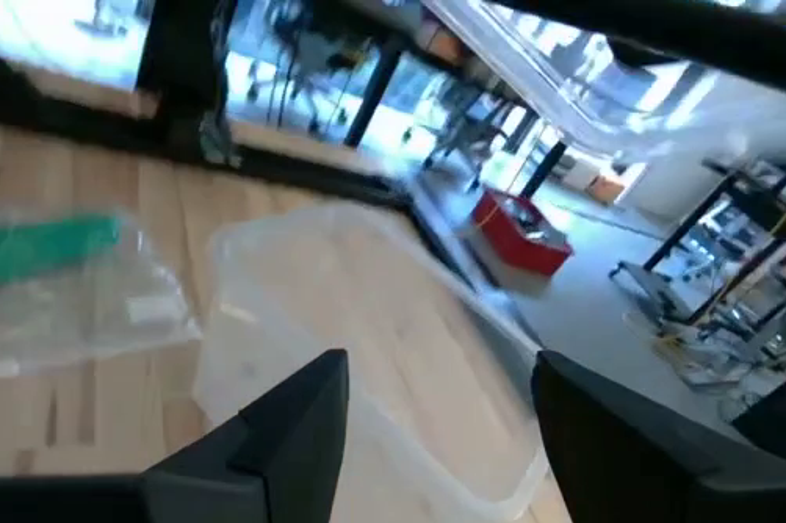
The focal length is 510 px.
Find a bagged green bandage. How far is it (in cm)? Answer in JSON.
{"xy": [18, 251], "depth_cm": 40.5}
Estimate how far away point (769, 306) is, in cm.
310.4
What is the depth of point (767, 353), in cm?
308.7
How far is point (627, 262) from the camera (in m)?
3.676
